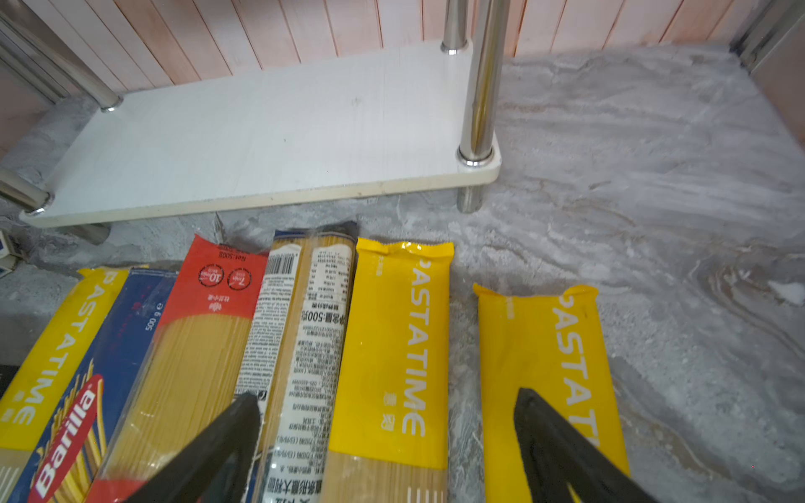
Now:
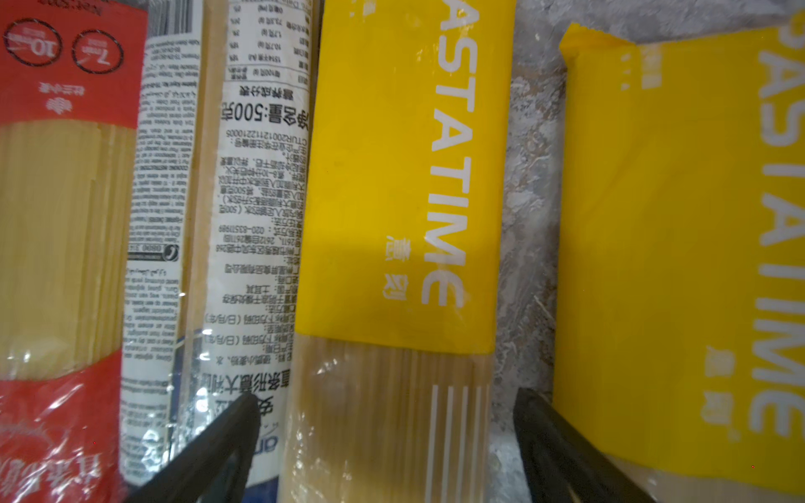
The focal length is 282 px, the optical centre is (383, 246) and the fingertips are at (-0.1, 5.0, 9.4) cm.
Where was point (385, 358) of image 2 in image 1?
[381, 467]
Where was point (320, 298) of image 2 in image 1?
[345, 427]
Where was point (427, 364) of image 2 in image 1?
[405, 472]
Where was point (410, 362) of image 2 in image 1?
[395, 471]
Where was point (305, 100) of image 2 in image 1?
[344, 309]
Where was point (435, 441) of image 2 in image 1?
out of view
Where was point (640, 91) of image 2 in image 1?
[507, 319]
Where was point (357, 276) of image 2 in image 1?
[366, 414]
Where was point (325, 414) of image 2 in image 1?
out of view
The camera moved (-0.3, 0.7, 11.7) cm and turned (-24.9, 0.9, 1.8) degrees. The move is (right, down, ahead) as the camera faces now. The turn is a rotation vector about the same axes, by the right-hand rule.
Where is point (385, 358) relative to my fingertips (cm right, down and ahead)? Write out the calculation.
Match in image 1: (381, 467)
Lens distortion: small, but non-square pixels can throw off triangulation
Depth by eye ≈ 10.6 cm
Right of the camera ≈ 0.1 cm
Down from the camera ≈ 3.9 cm
Offset = (right, down, depth) - fingertips = (0.1, 3.9, 10.6) - (-0.1, 5.0, 9.4) = (0.2, -1.1, 1.2) cm
Between the fingers? no
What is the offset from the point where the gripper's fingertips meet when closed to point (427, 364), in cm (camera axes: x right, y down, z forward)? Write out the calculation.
Match in image 1: (405, 472)
Lens distortion: small, but non-square pixels can throw off triangulation
Depth by eye ≈ 10.5 cm
Right of the camera ≈ 1.7 cm
Down from the camera ≈ 4.1 cm
Offset = (right, down, depth) - fingertips = (1.7, 4.1, 10.5) - (-0.1, 5.0, 9.4) = (1.8, -0.9, 1.1) cm
Between the fingers? maybe
